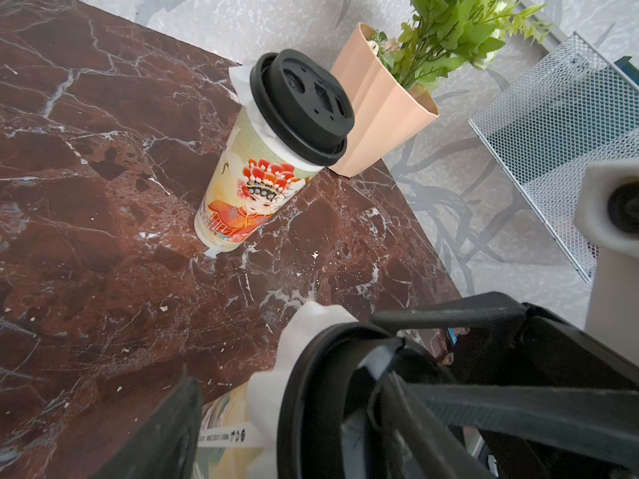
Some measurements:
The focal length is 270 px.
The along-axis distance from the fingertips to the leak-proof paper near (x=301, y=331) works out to 1 in.
